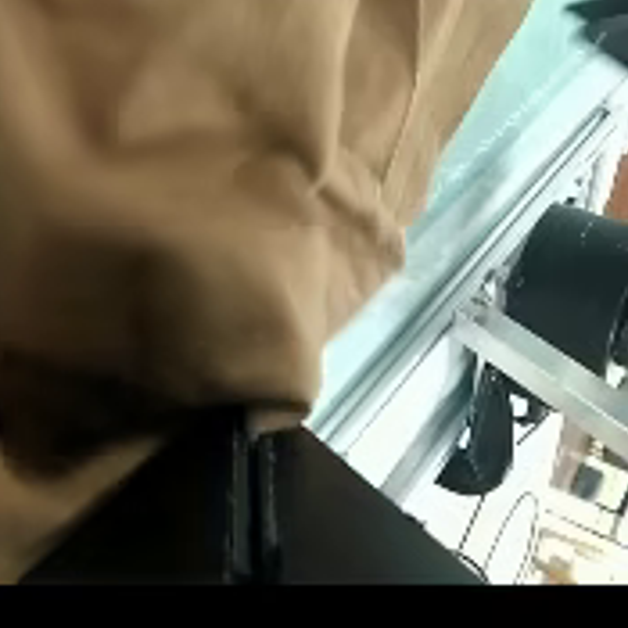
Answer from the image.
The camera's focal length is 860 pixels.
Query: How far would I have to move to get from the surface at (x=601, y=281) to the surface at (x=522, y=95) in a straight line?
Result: 12.5 centimetres
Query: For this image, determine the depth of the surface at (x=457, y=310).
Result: 52.1 centimetres
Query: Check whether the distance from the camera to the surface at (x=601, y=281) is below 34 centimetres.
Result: no
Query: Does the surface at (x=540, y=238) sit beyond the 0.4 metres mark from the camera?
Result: yes
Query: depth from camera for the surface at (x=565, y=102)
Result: 59.3 centimetres
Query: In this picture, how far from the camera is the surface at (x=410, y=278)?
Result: 46.4 centimetres
